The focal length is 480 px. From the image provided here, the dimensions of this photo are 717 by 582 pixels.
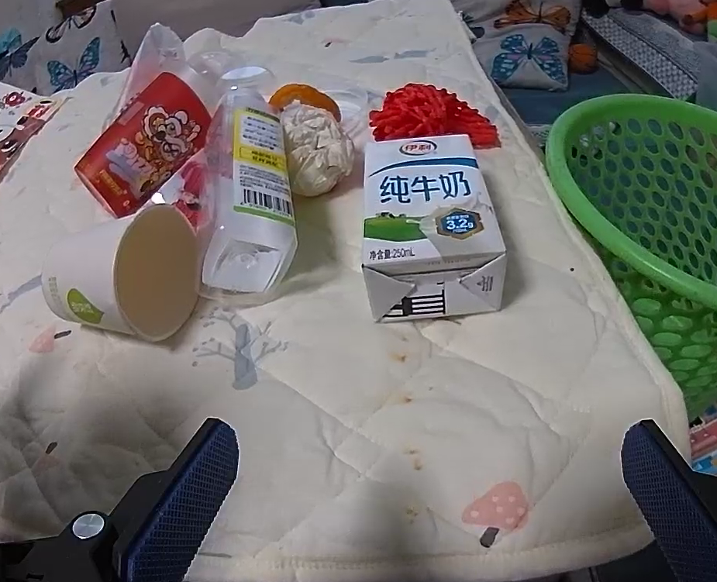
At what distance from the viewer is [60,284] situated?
0.230m

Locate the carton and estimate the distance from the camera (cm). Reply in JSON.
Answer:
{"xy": [433, 223], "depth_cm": 21.8}

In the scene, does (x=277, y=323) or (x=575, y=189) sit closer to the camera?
(x=277, y=323)

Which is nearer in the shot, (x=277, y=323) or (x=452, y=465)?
(x=452, y=465)

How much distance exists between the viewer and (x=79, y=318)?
23.7 cm

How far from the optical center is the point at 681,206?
40.1 cm

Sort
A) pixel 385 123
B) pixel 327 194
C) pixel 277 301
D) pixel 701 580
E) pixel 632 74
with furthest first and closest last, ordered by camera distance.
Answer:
pixel 632 74
pixel 327 194
pixel 385 123
pixel 277 301
pixel 701 580

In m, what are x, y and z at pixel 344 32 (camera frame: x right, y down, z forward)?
(-0.028, -0.331, 0.554)

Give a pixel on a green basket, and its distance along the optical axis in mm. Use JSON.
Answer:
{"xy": [705, 232], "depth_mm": 394}

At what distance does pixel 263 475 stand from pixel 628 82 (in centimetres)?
130.3

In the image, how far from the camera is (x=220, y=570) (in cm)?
16.7

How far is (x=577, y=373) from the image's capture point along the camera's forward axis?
0.656ft

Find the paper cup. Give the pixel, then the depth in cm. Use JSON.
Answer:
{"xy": [122, 273], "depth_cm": 21.2}

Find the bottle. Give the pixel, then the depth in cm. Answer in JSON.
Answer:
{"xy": [254, 193], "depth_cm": 23.4}

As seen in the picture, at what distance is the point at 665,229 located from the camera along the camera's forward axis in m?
0.426

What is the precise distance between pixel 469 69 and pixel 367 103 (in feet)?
0.399

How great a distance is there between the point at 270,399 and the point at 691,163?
429 mm

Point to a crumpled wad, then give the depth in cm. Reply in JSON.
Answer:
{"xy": [313, 150], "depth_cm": 29.5}

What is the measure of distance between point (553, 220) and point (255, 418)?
200 millimetres

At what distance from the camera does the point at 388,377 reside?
21.6 centimetres

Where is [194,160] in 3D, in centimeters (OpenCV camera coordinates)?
(-11.6, -8.9, 31.1)

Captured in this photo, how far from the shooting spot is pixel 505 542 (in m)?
0.159
